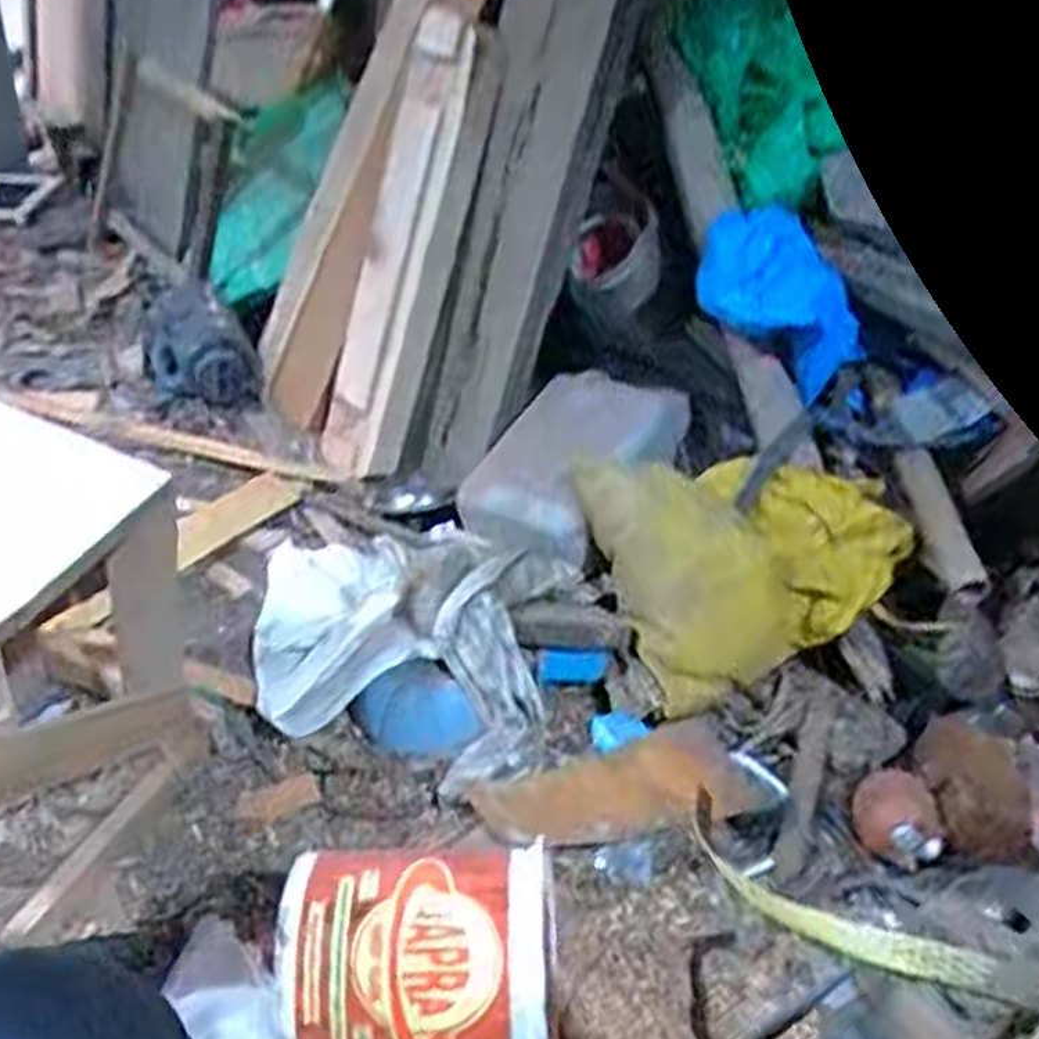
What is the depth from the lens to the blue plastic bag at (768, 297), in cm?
119.7
